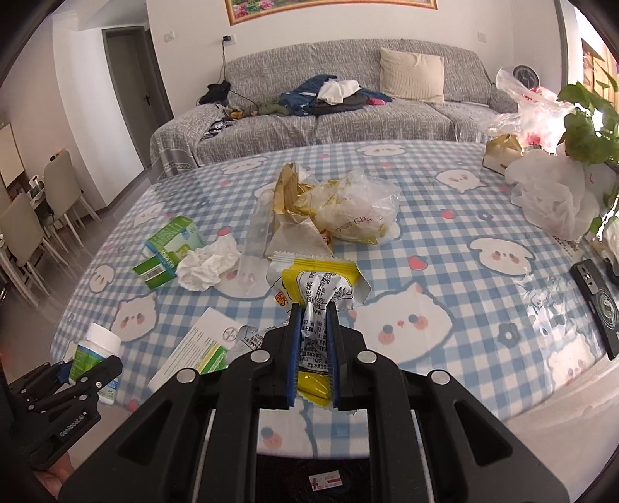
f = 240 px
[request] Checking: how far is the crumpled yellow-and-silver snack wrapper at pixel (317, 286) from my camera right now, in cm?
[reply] The crumpled yellow-and-silver snack wrapper at pixel (317, 286) sits about 12.6 centimeters away.
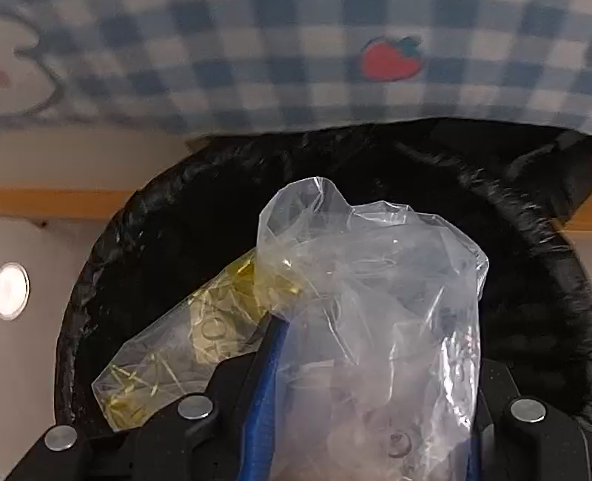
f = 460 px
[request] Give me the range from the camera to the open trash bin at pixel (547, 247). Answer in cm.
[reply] Maybe 19.5 centimeters.
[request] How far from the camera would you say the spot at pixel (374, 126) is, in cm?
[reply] About 22.5 centimeters from the camera.
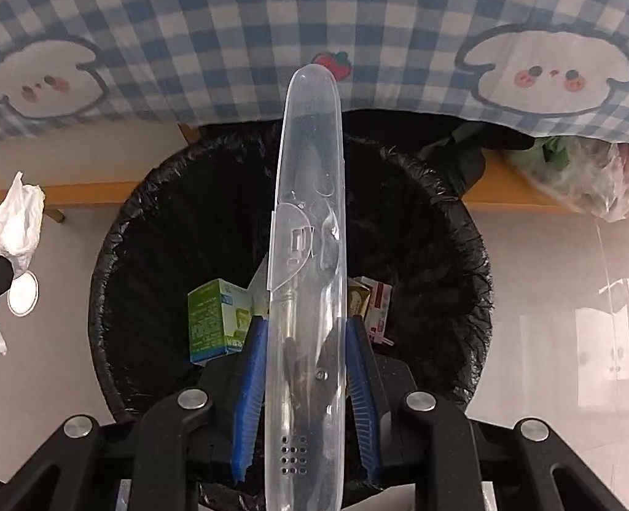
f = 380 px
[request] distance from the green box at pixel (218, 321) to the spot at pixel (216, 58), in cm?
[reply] 23.1 centimeters
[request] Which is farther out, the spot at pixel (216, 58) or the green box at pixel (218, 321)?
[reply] I'd go with the green box at pixel (218, 321).
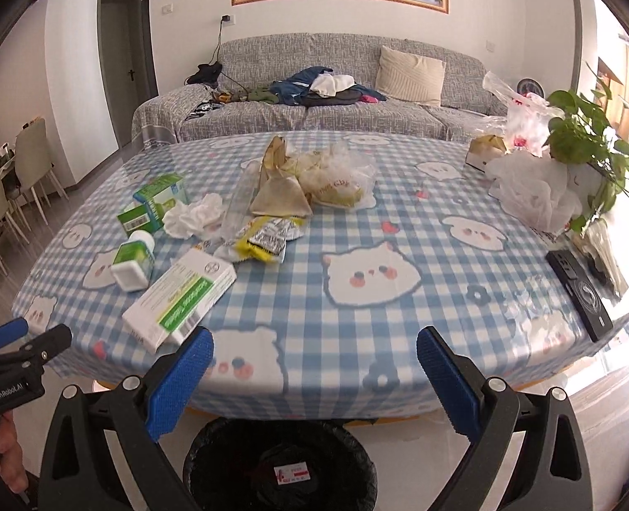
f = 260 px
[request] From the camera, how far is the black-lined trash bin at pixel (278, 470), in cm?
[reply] Somewhere near 36.1 centimeters.
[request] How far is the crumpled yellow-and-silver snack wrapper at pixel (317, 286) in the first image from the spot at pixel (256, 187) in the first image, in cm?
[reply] I get 37.1 centimeters.
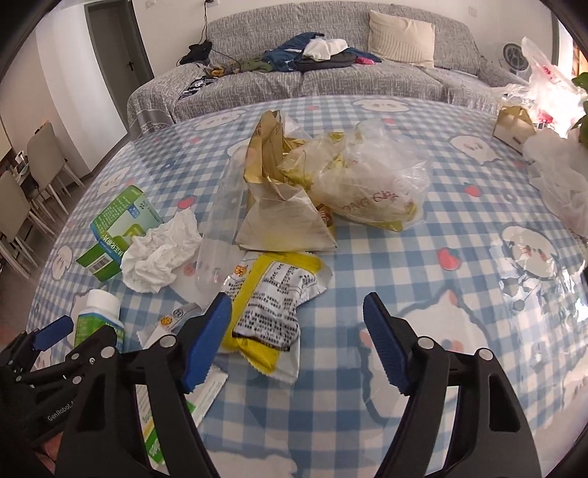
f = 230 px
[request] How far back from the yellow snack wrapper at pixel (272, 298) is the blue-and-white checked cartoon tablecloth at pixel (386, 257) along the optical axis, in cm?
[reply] About 3.5 centimeters.
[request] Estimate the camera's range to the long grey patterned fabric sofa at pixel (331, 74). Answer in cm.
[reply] Its depth is about 75.6 centimeters.
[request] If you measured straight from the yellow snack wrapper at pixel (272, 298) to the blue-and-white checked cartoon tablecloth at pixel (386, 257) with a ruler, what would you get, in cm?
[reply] 9.6 centimeters
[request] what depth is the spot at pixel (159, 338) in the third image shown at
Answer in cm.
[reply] About 30.7 centimeters from the camera.
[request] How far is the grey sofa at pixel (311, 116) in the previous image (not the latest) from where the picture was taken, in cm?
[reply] The camera is 101.4 centimeters from the grey sofa at pixel (311, 116) in the previous image (not the latest).
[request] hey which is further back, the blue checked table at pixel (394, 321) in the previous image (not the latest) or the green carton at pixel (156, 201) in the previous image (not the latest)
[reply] The green carton is further.
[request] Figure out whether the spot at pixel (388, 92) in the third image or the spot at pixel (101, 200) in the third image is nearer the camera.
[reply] The spot at pixel (388, 92) in the third image, by the look of it.
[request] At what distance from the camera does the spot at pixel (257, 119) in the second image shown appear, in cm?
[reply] Roughly 19.6 centimeters from the viewpoint.
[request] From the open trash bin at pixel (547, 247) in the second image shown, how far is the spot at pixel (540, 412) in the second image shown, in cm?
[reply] Roughly 14.9 centimeters in a straight line.
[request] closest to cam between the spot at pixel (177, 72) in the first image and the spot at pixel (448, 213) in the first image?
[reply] Looks like the spot at pixel (448, 213) in the first image.
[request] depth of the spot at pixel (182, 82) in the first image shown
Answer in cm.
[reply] Around 137.4 centimeters.
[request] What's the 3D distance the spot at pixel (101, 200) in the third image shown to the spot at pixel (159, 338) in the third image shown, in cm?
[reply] I get 20.1 centimeters.
